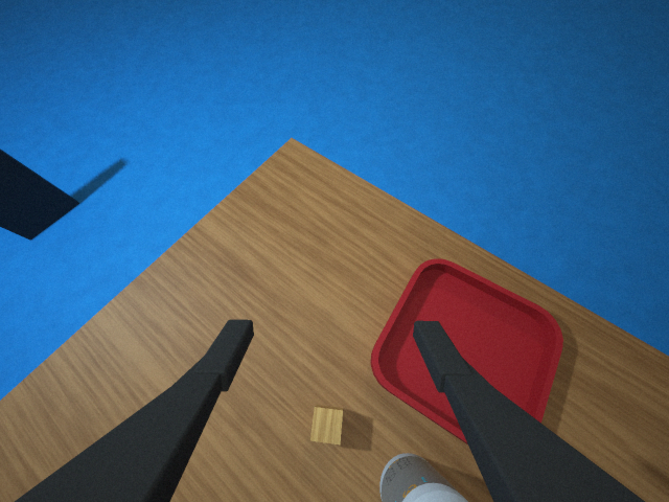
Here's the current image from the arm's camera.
claw alignment to the block: 0.009 m to the left, 0.218 m down
claw alignment to the tray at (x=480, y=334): 0.199 m to the right, 0.157 m down
Own-frame vertical fingertip shift toward the surface at (x=98, y=379): down
gripper advance needed to reach the tray: 0.228 m
tip-to-surface at (x=425, y=409) offset: 0.107 m to the right, 0.209 m down, 0.154 m forward
gripper tip distance to the surface at (x=293, y=372): 0.293 m
required lateral move for the surface at (x=98, y=379): left
